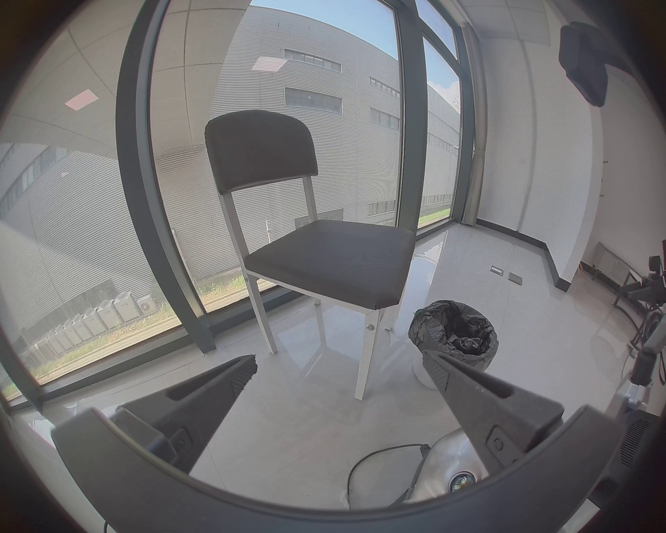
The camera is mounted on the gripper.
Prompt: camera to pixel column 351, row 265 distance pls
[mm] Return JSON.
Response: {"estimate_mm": 344}

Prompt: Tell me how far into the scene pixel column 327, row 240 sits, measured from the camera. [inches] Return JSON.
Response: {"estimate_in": 18.1}

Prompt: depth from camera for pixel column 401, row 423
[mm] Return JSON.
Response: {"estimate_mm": 407}

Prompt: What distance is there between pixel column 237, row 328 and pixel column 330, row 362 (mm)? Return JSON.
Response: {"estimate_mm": 450}

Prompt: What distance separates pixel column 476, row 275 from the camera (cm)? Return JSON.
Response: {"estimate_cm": 106.9}

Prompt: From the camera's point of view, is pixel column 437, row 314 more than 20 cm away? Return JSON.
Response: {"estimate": true}

